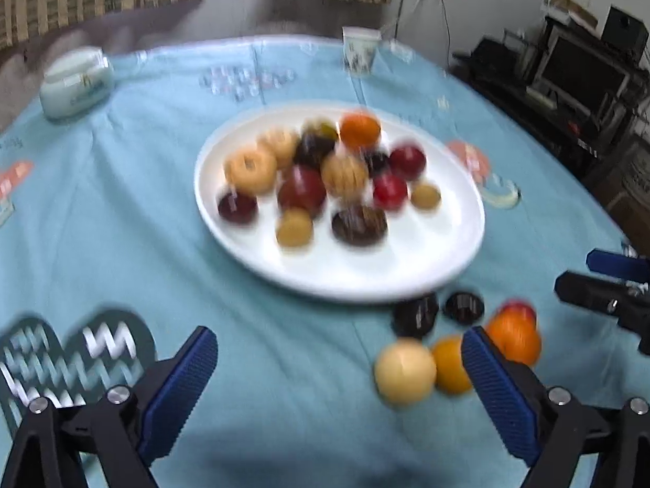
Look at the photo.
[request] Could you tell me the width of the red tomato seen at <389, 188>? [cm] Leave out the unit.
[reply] 3.0
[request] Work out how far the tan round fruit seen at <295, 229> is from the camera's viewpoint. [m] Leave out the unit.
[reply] 0.227
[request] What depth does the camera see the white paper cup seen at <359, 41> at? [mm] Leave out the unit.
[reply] 494
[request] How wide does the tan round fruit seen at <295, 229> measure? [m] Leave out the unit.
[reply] 0.026
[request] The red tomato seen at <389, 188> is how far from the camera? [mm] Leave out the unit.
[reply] 270
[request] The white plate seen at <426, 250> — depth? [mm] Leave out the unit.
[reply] 261
